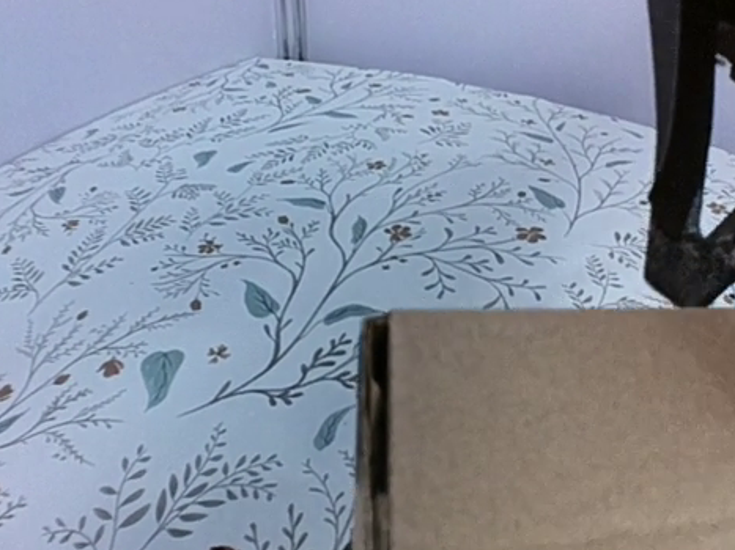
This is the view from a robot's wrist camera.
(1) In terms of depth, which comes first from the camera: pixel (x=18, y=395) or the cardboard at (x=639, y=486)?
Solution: The cardboard at (x=639, y=486).
